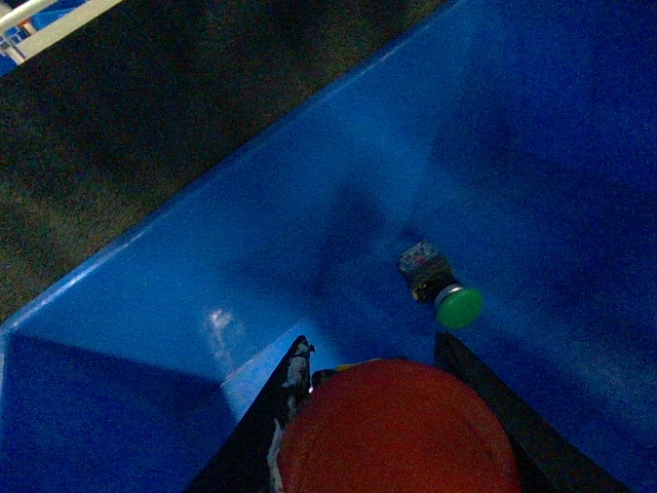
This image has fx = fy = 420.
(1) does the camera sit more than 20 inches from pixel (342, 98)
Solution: No
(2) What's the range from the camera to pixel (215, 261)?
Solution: About 12.4 inches
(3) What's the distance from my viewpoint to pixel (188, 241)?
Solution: About 11.6 inches
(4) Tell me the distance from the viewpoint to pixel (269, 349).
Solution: About 15.0 inches
